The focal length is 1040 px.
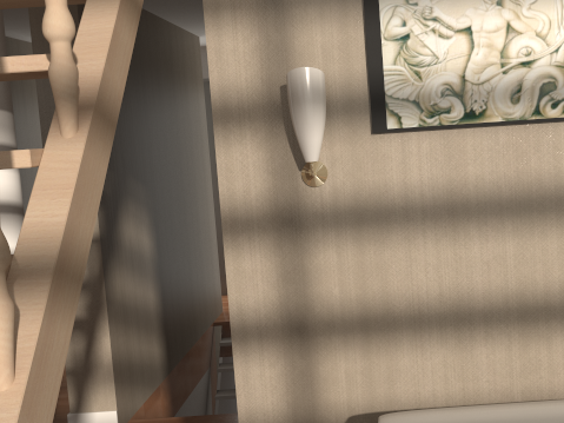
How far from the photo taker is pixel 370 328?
3220 millimetres

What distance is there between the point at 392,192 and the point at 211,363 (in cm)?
558

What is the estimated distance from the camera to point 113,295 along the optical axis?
5779 millimetres

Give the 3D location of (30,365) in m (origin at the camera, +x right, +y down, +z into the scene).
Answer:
(-0.35, 0.21, 1.49)

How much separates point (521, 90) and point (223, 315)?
630cm

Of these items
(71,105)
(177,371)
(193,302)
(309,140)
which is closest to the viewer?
(71,105)

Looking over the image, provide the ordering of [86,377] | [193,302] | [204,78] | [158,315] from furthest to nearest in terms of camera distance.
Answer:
[204,78], [193,302], [158,315], [86,377]

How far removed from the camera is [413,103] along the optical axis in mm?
3140

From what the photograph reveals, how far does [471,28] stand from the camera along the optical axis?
10.2 ft

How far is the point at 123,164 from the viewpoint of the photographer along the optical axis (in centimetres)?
620

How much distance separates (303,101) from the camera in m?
3.03

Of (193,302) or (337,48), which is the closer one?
(337,48)

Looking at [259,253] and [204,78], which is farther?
[204,78]

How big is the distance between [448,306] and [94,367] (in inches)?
116

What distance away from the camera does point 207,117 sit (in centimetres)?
1022

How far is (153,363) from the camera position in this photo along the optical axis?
21.6ft

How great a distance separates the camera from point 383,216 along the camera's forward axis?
3188 millimetres

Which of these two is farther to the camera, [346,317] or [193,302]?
[193,302]

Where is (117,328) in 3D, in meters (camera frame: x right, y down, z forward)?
(-0.89, 0.64, 5.80)

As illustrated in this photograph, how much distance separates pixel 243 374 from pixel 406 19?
120cm

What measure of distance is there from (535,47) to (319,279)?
961 millimetres

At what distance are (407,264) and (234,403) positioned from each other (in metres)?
6.69

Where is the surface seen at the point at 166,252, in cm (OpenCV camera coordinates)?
(-78, 28, 720)
